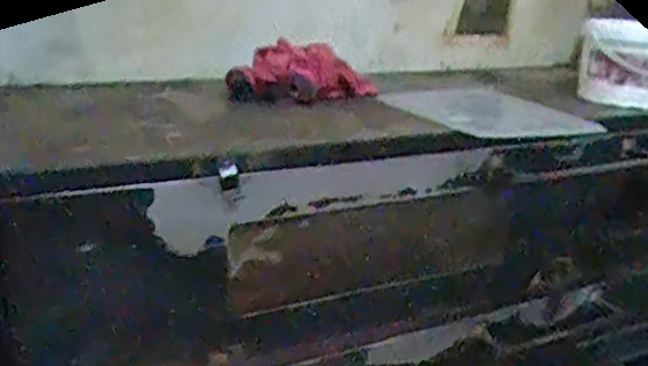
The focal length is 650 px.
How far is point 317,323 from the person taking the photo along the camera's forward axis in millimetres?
1089

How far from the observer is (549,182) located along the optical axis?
126.5cm

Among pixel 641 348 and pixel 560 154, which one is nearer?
pixel 560 154

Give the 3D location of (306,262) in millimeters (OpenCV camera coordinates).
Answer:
(-28, 125, 1032)

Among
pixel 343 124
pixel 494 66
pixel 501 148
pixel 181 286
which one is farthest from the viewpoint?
pixel 494 66

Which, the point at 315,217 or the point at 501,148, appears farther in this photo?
the point at 501,148

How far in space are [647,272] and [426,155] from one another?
73.0cm

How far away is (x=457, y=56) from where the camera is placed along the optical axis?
1.691 metres

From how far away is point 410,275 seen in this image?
3.779 ft

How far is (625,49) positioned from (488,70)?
479 millimetres

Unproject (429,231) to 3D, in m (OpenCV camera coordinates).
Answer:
(0.184, 0.083, 1.136)

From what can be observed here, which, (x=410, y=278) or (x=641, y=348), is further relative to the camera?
(x=641, y=348)

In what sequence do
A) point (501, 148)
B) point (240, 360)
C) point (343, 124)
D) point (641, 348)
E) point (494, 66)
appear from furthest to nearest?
point (494, 66), point (641, 348), point (343, 124), point (501, 148), point (240, 360)

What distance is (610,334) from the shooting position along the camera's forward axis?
1.465m

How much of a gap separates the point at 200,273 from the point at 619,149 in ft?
2.938

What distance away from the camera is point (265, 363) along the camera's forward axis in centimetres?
107.5

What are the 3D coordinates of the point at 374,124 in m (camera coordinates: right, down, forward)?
(0.101, -0.118, 1.318)

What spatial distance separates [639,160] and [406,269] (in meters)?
0.593

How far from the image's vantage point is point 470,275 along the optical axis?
1238 mm

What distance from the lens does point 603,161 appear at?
132.2 cm

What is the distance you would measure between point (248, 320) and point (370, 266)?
0.724 ft

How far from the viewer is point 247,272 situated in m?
0.985

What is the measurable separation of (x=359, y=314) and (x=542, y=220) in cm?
42.8
